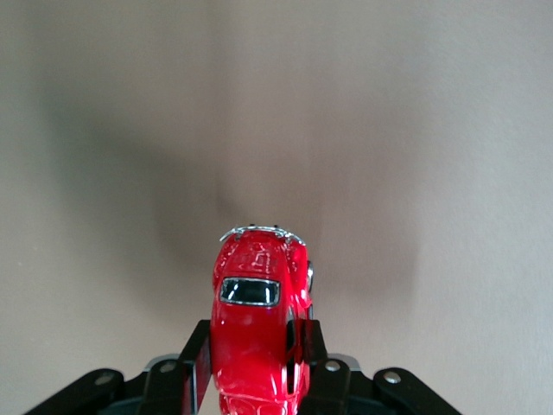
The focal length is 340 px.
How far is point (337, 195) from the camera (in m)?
0.166
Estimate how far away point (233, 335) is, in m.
0.133
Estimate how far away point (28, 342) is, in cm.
25.8
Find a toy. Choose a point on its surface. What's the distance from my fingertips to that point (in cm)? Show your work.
Where the fingertips would meet: pixel (258, 338), depth ≈ 16.4 cm
Toy: pixel (256, 303), depth ≈ 13.1 cm
Forward = object depth − fingertip depth = 13.1 − 16.4 = -3.3 cm
Right of the fingertips ≈ 0.1 cm
Down from the fingertips ≈ -2.6 cm
Straight-line distance = √(forward² + right² + down²) = √((-3.3)² + 0.1² + (-2.6)²) = 4.2 cm
